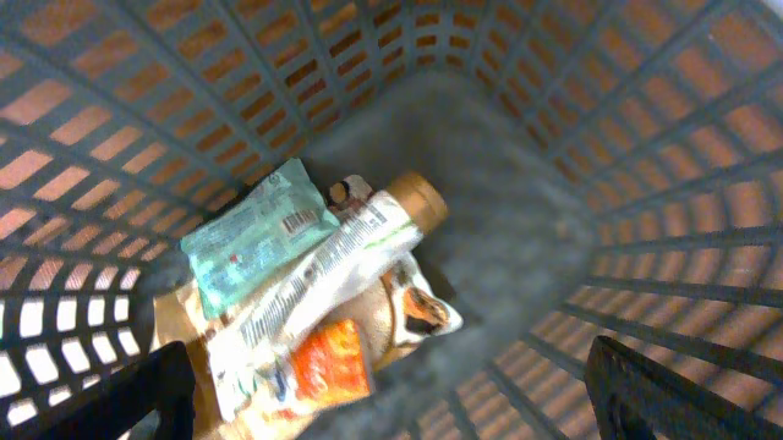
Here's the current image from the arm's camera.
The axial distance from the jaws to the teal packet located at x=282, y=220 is 202 millimeters.
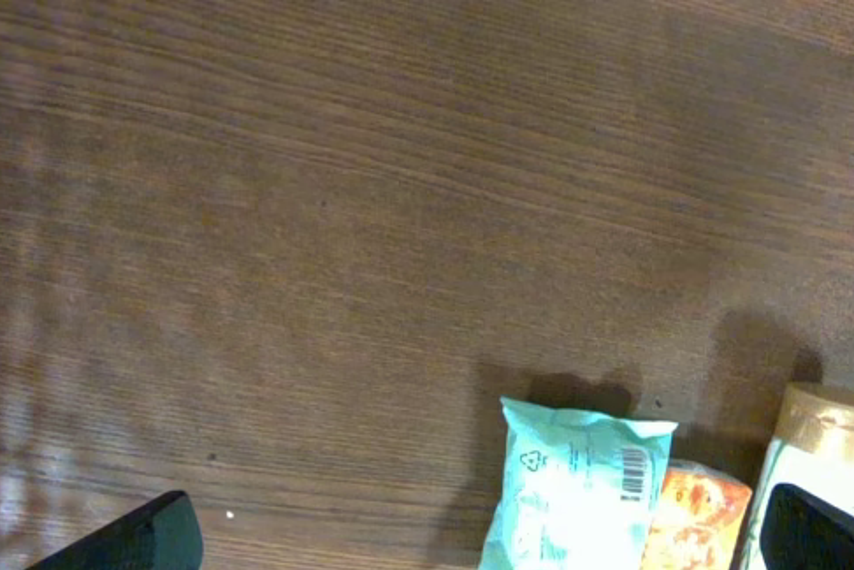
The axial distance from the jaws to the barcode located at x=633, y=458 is 129 millimeters.
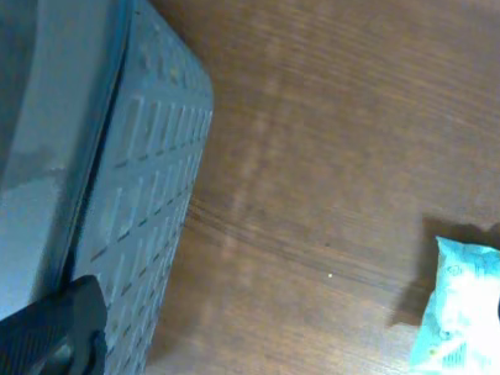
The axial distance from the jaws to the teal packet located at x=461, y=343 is 159 millimeters.
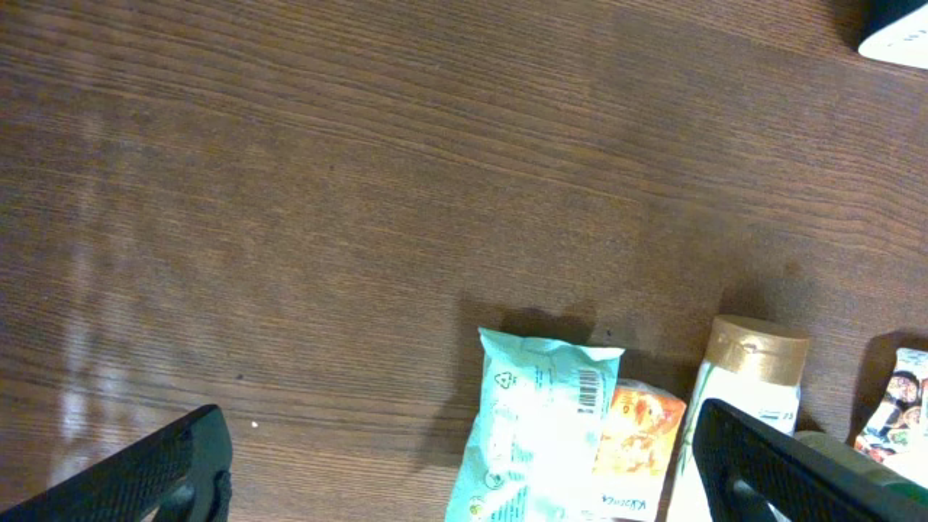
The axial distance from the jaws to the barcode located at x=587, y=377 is 129 millimeters.
